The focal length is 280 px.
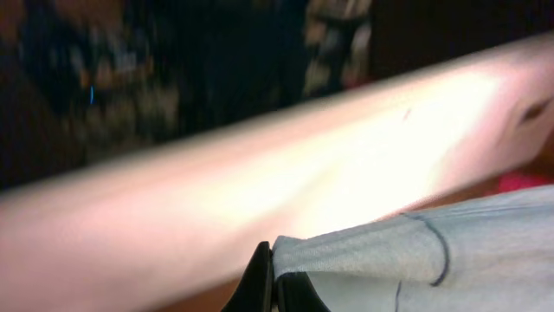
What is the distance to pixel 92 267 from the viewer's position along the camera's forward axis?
0.568 metres

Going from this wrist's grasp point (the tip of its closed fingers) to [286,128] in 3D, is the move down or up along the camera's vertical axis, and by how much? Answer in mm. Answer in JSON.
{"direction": "up", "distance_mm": 87}

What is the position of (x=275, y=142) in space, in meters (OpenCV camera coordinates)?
(-0.004, -0.027, 0.542)

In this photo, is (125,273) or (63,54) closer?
(125,273)

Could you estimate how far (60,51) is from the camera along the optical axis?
69.76 inches

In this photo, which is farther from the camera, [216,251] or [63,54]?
[63,54]

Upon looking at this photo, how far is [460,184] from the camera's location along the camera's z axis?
0.859 meters

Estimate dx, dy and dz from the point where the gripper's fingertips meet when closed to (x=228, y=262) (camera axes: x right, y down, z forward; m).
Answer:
(-0.123, 0.229, 0.604)

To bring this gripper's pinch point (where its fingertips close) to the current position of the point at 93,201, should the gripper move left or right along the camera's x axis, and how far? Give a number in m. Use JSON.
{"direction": "left", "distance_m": 0.321}

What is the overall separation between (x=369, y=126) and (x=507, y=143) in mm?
531

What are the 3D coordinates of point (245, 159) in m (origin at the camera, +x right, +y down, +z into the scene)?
(-0.062, 0.004, 0.541)

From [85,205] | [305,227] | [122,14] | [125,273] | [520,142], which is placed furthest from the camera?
[122,14]

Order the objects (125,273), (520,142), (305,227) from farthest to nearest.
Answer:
(520,142) → (305,227) → (125,273)

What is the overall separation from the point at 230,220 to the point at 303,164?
0.203 metres

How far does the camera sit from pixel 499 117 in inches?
29.00

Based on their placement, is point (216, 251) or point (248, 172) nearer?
point (248, 172)

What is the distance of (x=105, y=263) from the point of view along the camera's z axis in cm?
57.2

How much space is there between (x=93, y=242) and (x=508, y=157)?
1.135 meters

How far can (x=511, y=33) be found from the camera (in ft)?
2.151

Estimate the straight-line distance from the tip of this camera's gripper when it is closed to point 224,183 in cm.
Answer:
47.4

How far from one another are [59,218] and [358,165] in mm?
603

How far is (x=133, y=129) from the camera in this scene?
2.053m

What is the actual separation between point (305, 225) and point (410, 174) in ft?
1.029

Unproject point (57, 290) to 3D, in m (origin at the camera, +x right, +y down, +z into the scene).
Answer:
(-0.453, 0.276, 0.573)

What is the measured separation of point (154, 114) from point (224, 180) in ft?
5.109

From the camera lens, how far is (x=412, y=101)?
0.603m

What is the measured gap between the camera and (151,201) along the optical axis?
0.526 meters
